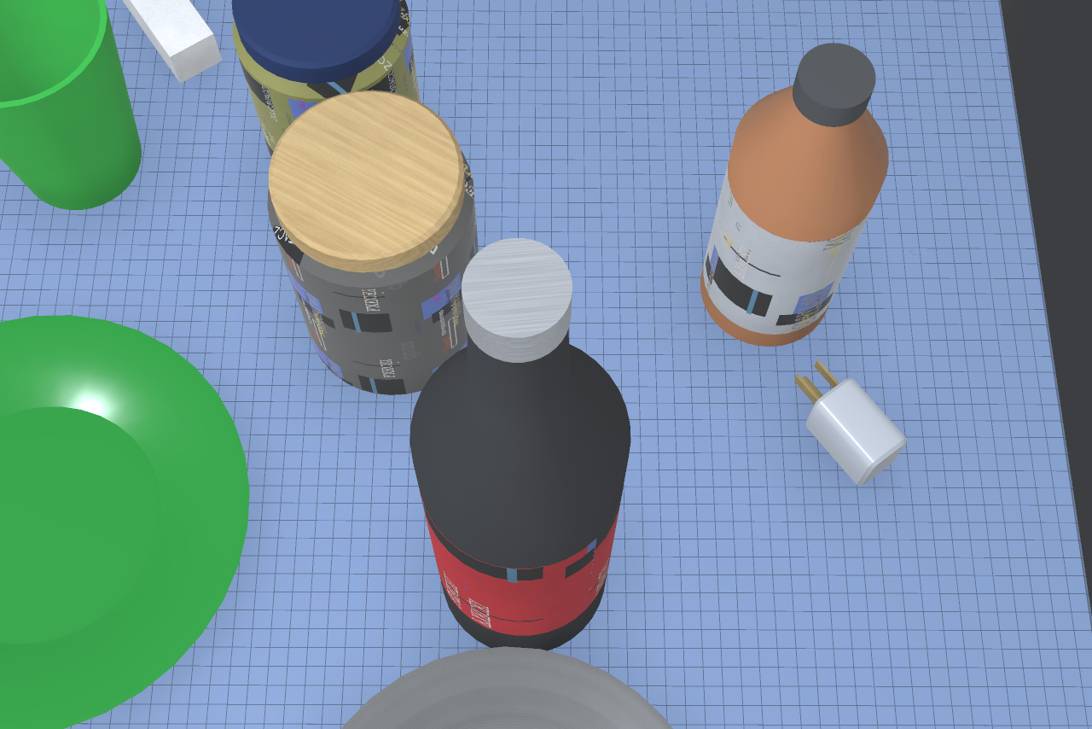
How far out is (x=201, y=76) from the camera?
0.770 m

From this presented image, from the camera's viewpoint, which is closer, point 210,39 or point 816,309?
point 816,309

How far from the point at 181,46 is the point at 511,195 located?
7.43 inches

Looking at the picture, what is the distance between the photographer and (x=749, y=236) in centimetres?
62.4

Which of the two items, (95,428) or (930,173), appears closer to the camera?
(95,428)

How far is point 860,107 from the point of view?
55.2cm

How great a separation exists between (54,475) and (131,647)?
96mm

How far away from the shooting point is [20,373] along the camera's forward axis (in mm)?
691

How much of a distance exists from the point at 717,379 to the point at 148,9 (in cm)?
35.6

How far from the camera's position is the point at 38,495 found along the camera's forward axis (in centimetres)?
67.4

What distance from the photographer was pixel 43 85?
2.409 ft

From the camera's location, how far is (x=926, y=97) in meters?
0.768

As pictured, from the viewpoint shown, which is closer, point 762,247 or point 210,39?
point 762,247

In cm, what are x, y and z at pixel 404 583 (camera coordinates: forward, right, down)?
(66.3, -6.5, 10.1)

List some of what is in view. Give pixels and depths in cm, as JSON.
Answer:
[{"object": "jar", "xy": [375, 236], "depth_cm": 57.1}]

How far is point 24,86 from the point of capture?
72.7 centimetres

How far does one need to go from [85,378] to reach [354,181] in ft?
0.651

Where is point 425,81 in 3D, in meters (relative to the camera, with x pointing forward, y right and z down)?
(0.770, -0.065, -0.151)
